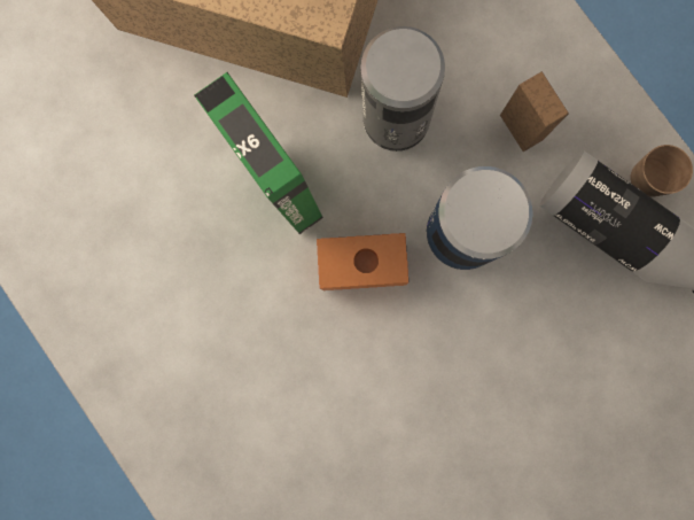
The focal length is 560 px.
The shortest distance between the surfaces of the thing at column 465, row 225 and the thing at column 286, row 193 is 10.1 centimetres.
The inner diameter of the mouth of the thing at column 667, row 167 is 4.4 centimetres.
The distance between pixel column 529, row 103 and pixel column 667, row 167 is 17.0 centimetres.
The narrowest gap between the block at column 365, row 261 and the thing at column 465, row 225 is 2.3 centimetres.
